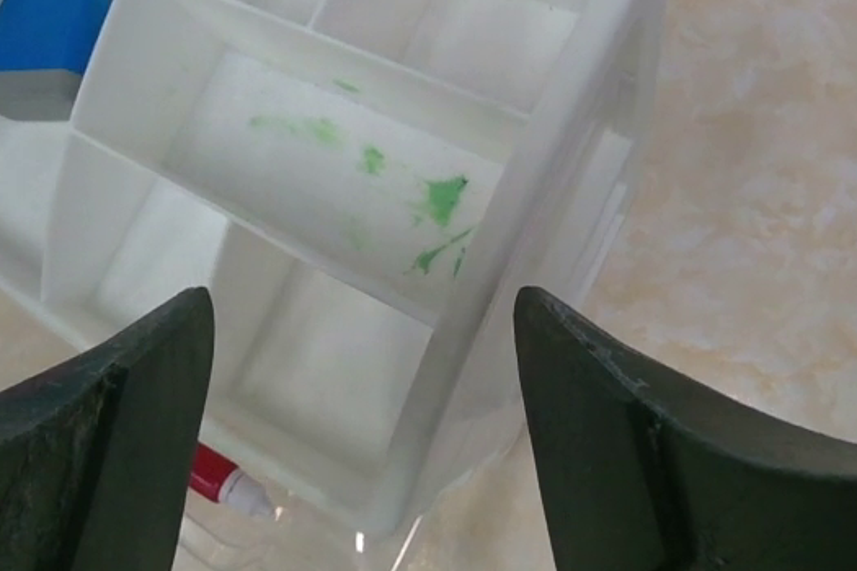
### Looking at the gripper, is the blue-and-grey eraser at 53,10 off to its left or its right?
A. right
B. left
B. left

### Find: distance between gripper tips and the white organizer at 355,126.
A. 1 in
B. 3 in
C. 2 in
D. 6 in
B. 3 in

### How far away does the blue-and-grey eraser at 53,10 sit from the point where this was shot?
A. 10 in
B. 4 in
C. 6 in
A. 10 in

